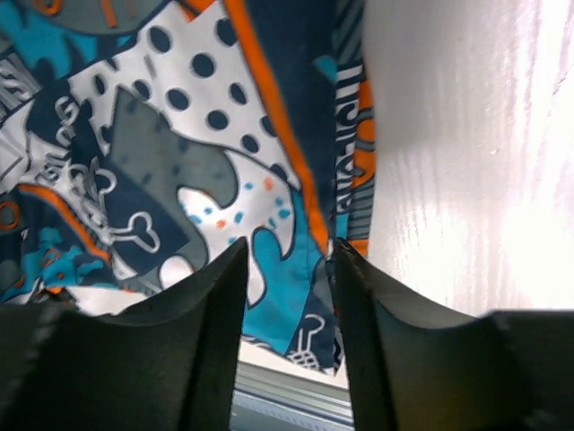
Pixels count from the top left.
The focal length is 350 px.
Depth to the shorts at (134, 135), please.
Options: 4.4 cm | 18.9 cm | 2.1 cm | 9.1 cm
18.9 cm

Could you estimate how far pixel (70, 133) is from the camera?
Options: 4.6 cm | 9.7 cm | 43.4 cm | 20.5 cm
20.5 cm

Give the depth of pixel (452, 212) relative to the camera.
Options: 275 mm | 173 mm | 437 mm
173 mm

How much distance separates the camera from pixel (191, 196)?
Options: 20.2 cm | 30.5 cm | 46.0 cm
20.2 cm

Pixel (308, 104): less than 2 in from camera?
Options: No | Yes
No

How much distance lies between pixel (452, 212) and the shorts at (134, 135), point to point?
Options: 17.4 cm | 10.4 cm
17.4 cm

